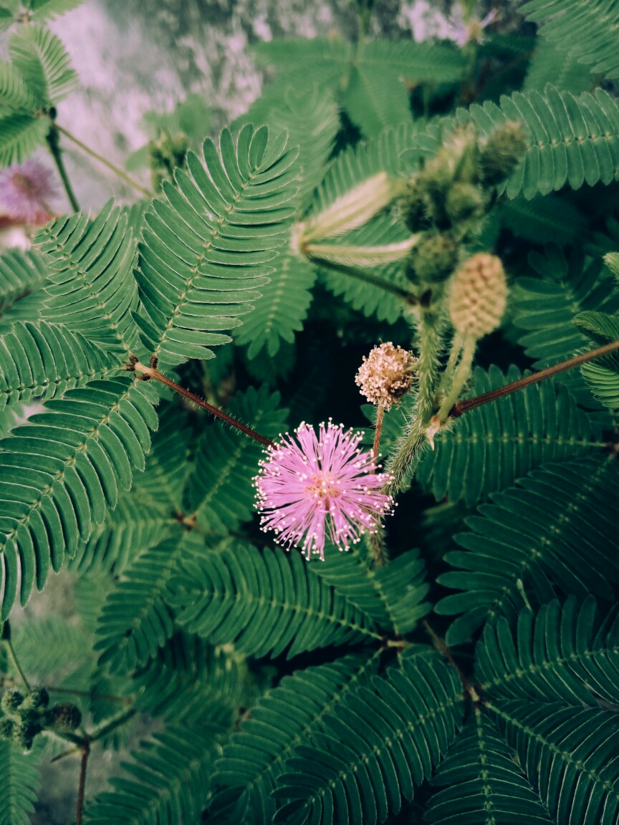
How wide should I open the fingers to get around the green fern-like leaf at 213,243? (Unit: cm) approx. 1.9 centimetres
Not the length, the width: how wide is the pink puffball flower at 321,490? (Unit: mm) approx. 20 millimetres
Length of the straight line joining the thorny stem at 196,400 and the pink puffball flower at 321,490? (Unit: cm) approx. 2.3 centimetres
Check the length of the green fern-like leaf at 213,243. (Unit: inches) approx. 1.4 inches
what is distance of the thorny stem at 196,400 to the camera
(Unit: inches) approx. 3.8 inches
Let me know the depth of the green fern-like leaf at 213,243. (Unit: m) approx. 0.097 metres
